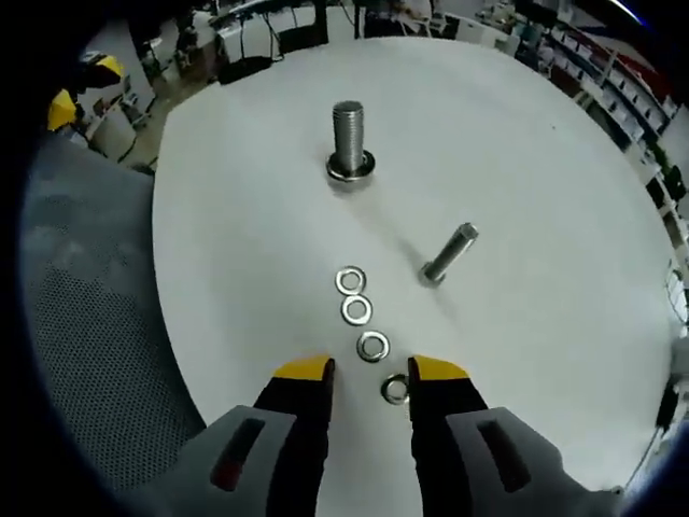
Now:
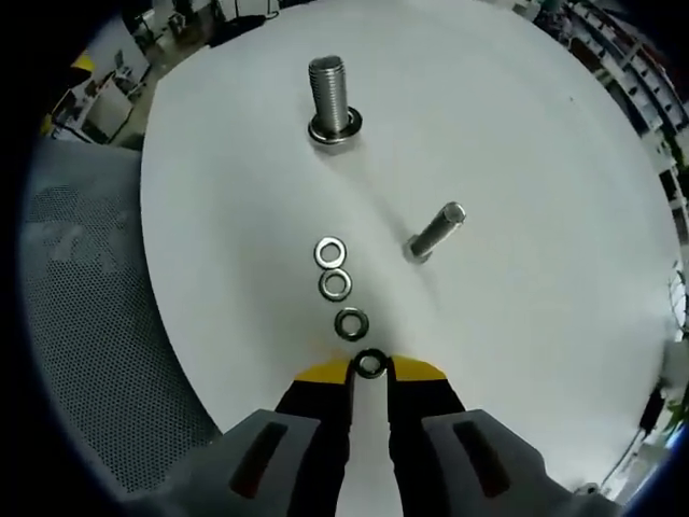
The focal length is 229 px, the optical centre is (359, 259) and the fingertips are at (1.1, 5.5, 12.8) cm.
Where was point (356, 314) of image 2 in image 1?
[378, 337]
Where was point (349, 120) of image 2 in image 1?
[363, 161]
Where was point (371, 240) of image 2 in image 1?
[389, 268]
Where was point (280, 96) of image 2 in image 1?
[295, 137]
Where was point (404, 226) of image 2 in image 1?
[418, 254]
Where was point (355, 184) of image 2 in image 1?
[371, 218]
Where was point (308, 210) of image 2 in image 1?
[328, 242]
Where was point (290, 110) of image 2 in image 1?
[306, 150]
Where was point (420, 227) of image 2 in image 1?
[433, 254]
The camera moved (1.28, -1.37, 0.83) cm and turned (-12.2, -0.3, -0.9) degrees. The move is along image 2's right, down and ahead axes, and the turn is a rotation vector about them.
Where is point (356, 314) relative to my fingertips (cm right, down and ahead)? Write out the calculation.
In image 1: (378, 337)
Lens distortion: small
Without the rotation = (378, 337) rotated by (12.2, 0.3, 0.9) degrees = (377, 286)
Parallax in y = 286 - 314 = -28 px
Pixels from centre = 286 - 259 = 27 px
Depth = (focal length × move down - pixels from centre × move ahead) / parallax = (229 × (-1.37) - 27 × 0.83) / (-28) = (-313.73 - 22.41) / (-28) = -336.14 / (-28) = 12.0 cm
Right of the camera = (x - centre x) × depth / focal length = (356 - 359) × 12.0 / 229 = -0.2 cm
Down from the camera = (y - centre y) × depth / focal length = (314 - 259) × 12.0 / 229 = 2.9 cm
From the fingertips = (right, down, depth) - fingertips = (-0.2, 2.9, 12.0) - (1.1, 5.5, 12.8) = (-1.3, -2.6, -0.8) cm
Would the fingertips close on that exact spot? no
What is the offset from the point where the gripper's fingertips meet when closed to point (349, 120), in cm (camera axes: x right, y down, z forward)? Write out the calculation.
In image 1: (363, 161)
Lens distortion: too large to triangulate
Depth ≈ 13.5 cm
Right of the camera ≈ -0.7 cm
Down from the camera ≈ -9.5 cm
From the fingertips = (right, down, depth) - fingertips = (-0.7, -9.5, 13.5) - (1.1, 5.5, 12.8) = (-1.8, -15.0, 0.7) cm
Would the fingertips close on that exact spot? no
